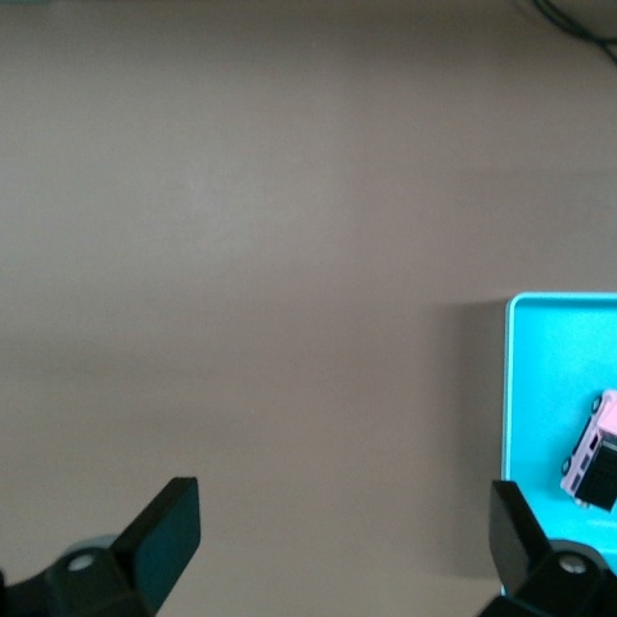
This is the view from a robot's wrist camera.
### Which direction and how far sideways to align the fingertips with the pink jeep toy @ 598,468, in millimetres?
right by 242

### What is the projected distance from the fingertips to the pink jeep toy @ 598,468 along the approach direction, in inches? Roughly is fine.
13

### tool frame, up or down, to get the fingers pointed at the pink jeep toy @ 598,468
down

